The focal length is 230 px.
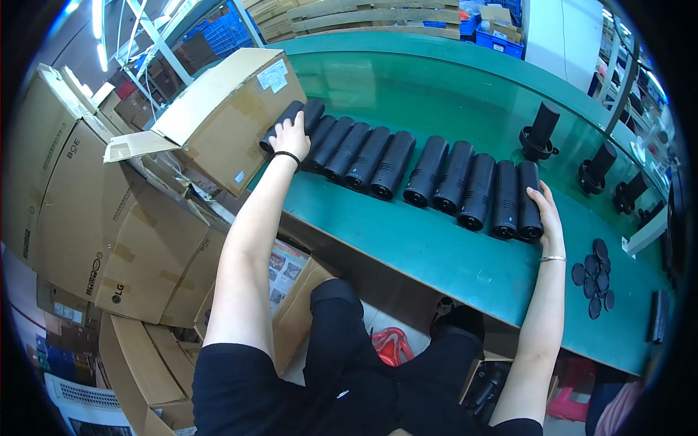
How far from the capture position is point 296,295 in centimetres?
81.0

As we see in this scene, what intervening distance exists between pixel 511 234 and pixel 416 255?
194 millimetres

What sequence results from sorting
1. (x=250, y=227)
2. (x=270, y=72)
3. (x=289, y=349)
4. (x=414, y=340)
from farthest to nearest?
(x=414, y=340) > (x=289, y=349) > (x=270, y=72) > (x=250, y=227)

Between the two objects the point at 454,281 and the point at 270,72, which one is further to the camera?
the point at 270,72

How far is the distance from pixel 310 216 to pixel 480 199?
354 mm

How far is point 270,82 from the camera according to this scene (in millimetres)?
495

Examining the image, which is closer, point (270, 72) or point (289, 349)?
point (270, 72)

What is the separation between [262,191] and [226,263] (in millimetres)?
132

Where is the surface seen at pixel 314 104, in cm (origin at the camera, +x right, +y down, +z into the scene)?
(-7.9, -30.8, 53.5)

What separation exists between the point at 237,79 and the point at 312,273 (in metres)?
0.72

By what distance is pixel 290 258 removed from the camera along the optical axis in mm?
975

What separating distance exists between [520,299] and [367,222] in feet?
1.15

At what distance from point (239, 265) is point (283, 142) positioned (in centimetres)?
26.9

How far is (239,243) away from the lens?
0.29m

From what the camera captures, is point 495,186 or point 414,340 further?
point 414,340

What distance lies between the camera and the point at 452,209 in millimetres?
397

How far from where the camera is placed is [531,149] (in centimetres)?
38.6

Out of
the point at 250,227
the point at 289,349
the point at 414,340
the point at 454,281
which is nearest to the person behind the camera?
the point at 250,227

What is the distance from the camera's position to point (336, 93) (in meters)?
1.84

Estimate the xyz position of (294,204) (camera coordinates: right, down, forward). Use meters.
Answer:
(-0.118, -0.039, 0.525)

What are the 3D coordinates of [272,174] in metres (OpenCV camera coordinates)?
(-0.123, -0.079, 0.367)

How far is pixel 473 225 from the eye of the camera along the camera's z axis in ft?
1.20

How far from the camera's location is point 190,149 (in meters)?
0.41
